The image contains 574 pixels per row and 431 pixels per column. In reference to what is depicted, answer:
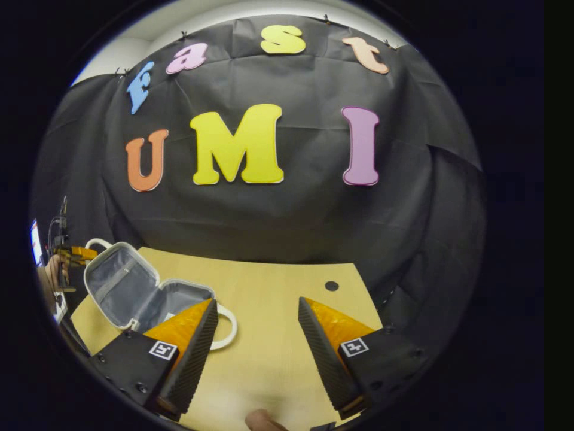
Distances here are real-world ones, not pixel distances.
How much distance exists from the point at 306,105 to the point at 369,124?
23.5 centimetres

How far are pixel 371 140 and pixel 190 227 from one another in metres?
0.808

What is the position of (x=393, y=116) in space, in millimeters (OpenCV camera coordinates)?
(440, -449, 599)

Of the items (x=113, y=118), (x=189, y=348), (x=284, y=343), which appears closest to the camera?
(x=189, y=348)

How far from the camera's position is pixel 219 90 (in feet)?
1.828

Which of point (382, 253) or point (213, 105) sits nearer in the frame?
point (213, 105)

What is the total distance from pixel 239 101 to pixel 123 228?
93.2cm

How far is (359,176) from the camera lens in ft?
2.194

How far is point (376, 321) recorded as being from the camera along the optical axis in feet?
1.623

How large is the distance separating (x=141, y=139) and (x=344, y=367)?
986 mm

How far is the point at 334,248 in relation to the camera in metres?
0.781

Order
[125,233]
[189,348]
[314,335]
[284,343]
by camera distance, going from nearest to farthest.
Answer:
[189,348] → [314,335] → [284,343] → [125,233]

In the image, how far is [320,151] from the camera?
0.634 metres

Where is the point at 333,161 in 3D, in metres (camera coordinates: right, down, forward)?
(0.164, -0.210, 0.645)

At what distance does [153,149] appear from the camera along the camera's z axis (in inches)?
25.25

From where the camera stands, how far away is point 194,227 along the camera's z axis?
741 mm

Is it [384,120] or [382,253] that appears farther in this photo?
[382,253]

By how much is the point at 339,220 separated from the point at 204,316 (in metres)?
0.681

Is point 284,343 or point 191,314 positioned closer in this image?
point 191,314

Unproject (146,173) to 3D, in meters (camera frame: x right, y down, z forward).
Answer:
(-0.601, -0.232, 0.685)

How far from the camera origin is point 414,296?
850 mm

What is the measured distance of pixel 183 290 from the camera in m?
0.516

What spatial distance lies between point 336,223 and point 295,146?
0.354 m
